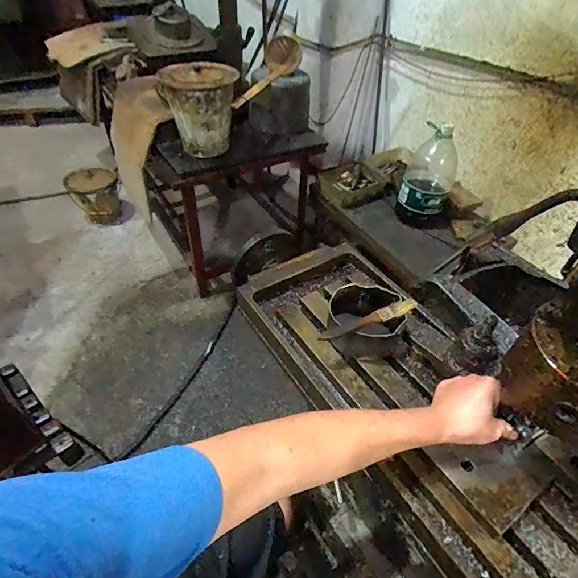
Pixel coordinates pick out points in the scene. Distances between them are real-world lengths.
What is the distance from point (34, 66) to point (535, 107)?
2468mm

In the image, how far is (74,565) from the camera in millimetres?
206

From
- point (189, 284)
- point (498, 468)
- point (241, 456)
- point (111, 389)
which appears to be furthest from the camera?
point (189, 284)

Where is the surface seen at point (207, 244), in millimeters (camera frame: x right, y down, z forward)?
(-481, -263, 2314)

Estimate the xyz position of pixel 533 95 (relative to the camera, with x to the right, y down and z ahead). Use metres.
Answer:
(0.862, -0.679, 1.381)

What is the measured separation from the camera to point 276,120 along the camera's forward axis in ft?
5.087

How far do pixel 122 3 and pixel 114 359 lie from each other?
1.793m

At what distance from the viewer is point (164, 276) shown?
1853mm

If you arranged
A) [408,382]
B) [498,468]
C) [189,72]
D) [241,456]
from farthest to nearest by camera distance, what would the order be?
[189,72] → [408,382] → [498,468] → [241,456]

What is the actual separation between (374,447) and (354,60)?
200.0cm

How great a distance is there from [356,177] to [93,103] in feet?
5.127

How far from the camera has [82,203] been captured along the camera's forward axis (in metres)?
1.992

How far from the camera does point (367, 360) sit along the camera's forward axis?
0.565 meters

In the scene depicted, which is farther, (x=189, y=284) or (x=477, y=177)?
(x=189, y=284)

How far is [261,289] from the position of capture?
0.669 metres

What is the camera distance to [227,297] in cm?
179.7

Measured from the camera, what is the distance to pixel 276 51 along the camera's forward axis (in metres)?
1.571

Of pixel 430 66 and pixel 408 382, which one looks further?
pixel 430 66

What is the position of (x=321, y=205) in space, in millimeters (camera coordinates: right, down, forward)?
(153, -398, 1863)

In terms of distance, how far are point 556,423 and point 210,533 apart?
317mm

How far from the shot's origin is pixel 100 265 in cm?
188.7

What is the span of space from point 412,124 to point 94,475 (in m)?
2.044
